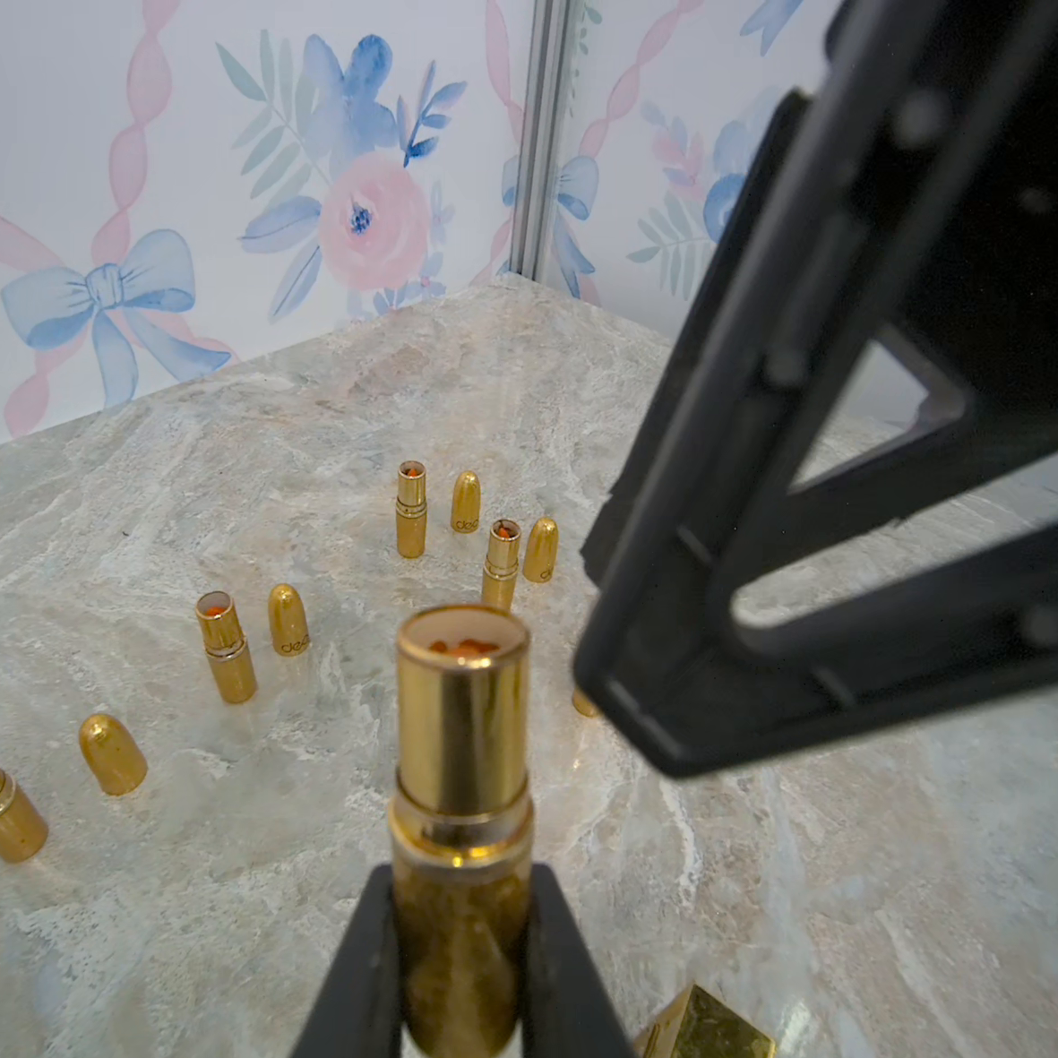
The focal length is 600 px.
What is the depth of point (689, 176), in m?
0.623
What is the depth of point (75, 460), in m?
0.439
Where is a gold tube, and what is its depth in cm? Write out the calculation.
Pixel: (460, 819)
Edge pixels: (391, 838), (532, 834)
Size in the image = sqrt((532 - 391)^2 + (838 - 834)^2) = 141 px
Actual size ≈ 1.8 cm
Distance = focal length * actual size / size in the image = 600 * 1.8 / 141 = 7.7 cm
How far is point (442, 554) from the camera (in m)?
0.397
